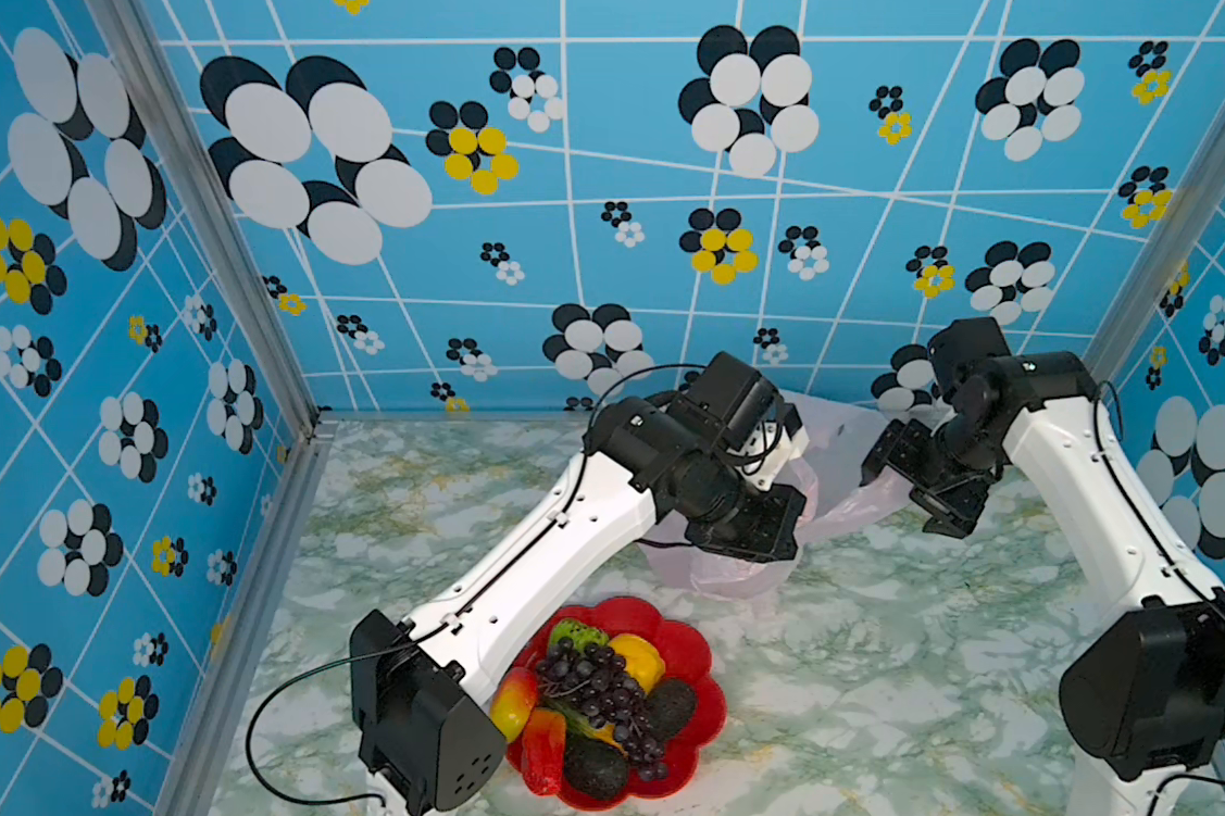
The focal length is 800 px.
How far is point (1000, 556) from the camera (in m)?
1.069
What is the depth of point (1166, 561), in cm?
52.5
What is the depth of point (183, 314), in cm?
96.1
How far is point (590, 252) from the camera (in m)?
1.065
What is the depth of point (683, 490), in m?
0.575
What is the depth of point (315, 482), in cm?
115.8
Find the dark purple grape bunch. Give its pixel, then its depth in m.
(591, 677), 0.848 m
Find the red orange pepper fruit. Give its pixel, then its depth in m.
(544, 731), 0.842 m
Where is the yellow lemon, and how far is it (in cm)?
(644, 663), 89.8 cm
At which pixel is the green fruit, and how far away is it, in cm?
(582, 634), 91.5 cm
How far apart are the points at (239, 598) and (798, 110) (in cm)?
94.5
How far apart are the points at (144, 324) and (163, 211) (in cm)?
14.7
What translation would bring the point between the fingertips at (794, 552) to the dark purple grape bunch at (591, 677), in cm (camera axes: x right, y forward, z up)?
-20.0, 7.2, -13.8
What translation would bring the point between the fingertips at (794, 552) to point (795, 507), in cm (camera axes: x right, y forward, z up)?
-1.6, -8.9, 4.5
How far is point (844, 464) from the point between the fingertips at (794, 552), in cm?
10.9
